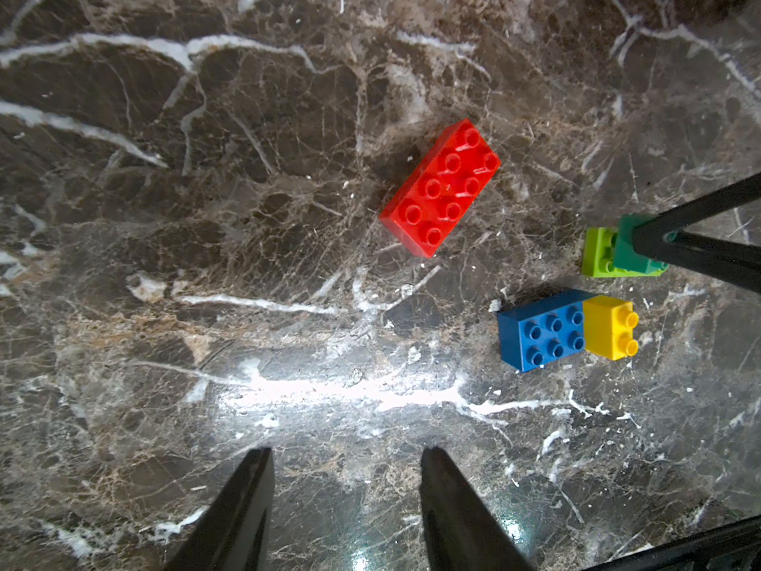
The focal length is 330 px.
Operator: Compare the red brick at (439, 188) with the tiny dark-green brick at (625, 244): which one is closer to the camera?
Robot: The red brick
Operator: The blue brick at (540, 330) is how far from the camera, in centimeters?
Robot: About 19.9 centimeters
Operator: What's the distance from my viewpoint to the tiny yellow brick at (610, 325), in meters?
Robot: About 0.193 meters
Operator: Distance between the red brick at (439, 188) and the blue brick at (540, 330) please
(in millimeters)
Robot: About 107 millimeters
